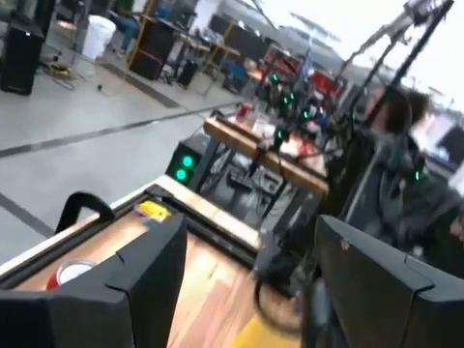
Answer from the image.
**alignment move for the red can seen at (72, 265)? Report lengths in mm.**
Left by 193 mm; down by 170 mm

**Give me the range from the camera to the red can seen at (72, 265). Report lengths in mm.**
370 mm

